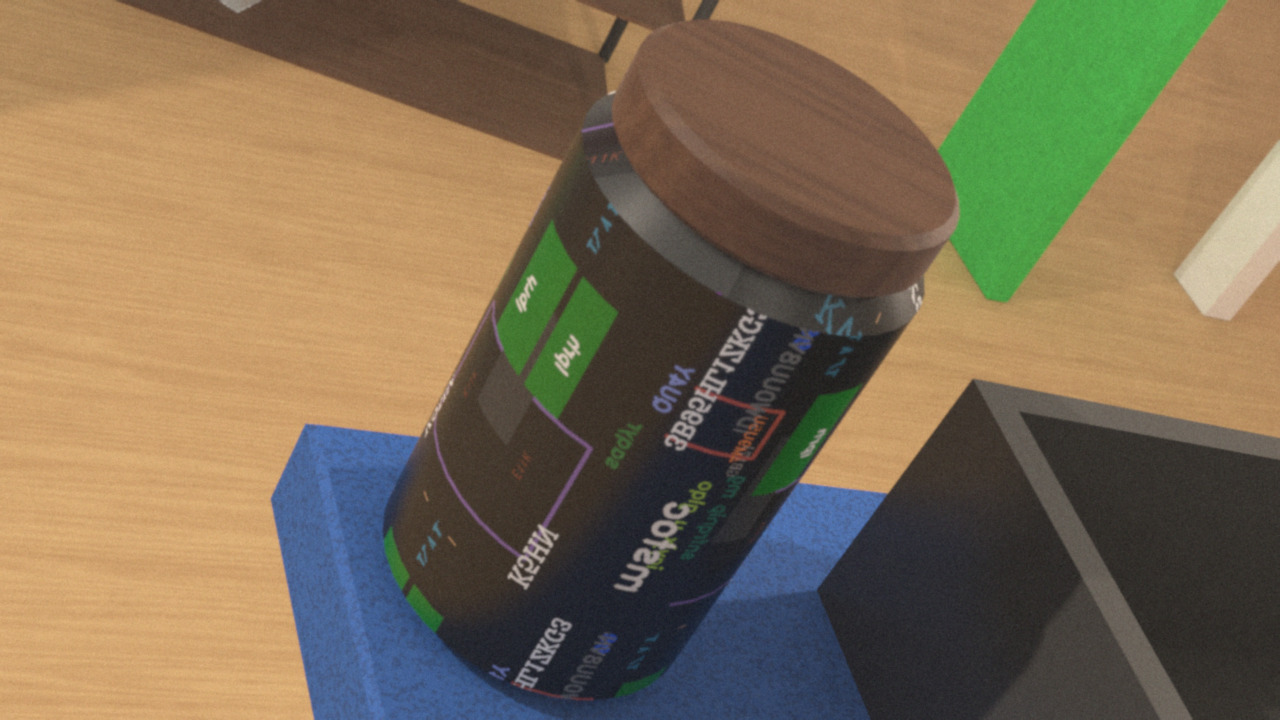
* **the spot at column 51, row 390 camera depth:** 1.659 m
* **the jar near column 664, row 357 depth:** 0.331 m
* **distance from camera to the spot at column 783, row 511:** 0.478 m
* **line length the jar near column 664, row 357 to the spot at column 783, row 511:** 0.156 m
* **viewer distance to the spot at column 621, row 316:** 0.331 m
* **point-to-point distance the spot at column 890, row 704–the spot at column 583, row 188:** 0.160 m
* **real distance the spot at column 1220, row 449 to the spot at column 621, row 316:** 0.188 m
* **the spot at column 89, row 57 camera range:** 2.075 m
